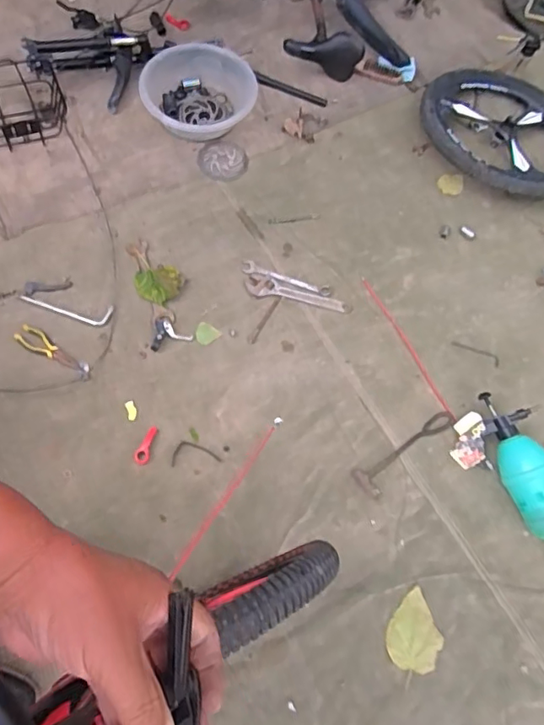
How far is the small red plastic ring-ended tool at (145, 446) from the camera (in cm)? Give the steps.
Opposite edges: (157, 428), (137, 465)
Real span across the line of sight ≈ 10.0 cm
Apparent span = √((157 − 137)² + (465 − 428)²) = 42 px
Focal length ≈ 520 px
Distance from the camera = focal length × real span / apparent span = 520 × 10.0 / 42 = 123.8 cm
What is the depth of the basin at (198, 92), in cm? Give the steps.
Opposite edges: (138, 92), (259, 92)
Real span across the line of sight ≈ 37.2 cm
Apparent span = 259 − 138 = 121 px
Distance from the camera = focal length × real span / apparent span = 520 × 37.2 / 121 = 159.9 cm
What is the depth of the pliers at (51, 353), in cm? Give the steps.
Opposite edges: (19, 330), (88, 377)
Real span across the line of sight ≈ 21.1 cm
Apparent span = √((88 − 19)² + (377 − 330)²) = 83 px
Distance from the camera = focal length × real span / apparent span = 520 × 21.1 / 83 = 132.2 cm
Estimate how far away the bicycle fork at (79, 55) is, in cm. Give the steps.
Opposite edges: (27, 56), (152, 48)
Real span across the line of sight ≈ 39.7 cm
Apparent span = √((152 − 27)² + (56 − 48)²) = 125 px
Distance from the camera = focal length × real span / apparent span = 520 × 39.7 / 125 = 165.2 cm
